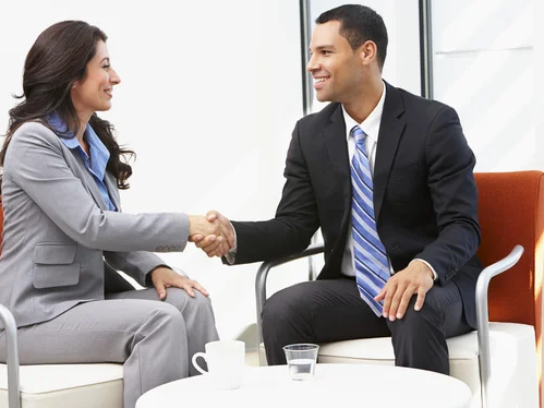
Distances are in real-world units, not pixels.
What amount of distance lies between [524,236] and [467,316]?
368mm

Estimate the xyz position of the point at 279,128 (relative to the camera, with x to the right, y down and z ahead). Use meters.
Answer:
(0.04, -0.42, 5.13)

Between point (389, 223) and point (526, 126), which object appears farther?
point (526, 126)

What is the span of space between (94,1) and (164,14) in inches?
16.4

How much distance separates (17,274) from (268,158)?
271 cm

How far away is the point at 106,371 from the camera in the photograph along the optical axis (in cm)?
247

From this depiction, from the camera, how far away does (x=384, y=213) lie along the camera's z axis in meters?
2.93

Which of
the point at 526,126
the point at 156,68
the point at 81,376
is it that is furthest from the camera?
the point at 156,68

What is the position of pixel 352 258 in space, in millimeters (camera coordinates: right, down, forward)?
(263, 176, 3023)

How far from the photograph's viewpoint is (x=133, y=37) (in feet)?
15.1

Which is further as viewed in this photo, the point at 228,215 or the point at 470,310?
the point at 228,215

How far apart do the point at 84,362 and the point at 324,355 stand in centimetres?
71

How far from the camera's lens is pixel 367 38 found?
3.12m

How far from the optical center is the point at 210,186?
16.2 feet

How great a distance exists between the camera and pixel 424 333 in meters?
2.55

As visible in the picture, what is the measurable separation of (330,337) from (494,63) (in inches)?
70.9

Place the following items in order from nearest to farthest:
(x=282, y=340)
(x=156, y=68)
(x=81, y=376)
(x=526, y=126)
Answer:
(x=81, y=376)
(x=282, y=340)
(x=526, y=126)
(x=156, y=68)

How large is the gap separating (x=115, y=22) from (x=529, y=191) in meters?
2.37

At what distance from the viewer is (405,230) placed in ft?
9.57

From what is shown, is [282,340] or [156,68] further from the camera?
[156,68]

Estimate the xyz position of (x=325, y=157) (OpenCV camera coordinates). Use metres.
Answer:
(0.18, -0.15, 3.05)

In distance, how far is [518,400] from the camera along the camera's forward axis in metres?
2.79

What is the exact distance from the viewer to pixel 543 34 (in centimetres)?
359
